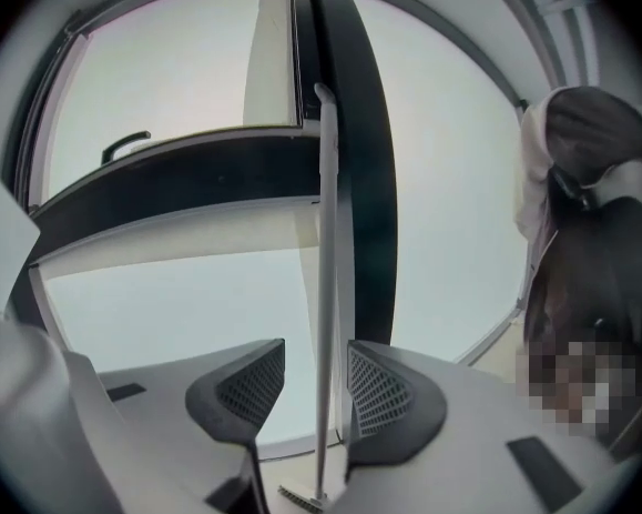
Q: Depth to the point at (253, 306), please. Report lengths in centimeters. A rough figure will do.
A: Approximately 30 centimeters
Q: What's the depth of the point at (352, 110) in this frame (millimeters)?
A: Approximately 180 millimeters
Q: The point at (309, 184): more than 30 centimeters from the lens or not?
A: Nope
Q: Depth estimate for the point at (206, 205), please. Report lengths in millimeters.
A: Approximately 193 millimeters
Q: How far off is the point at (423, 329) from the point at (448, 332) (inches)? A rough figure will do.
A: Approximately 7 inches
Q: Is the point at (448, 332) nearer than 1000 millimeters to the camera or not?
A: Yep
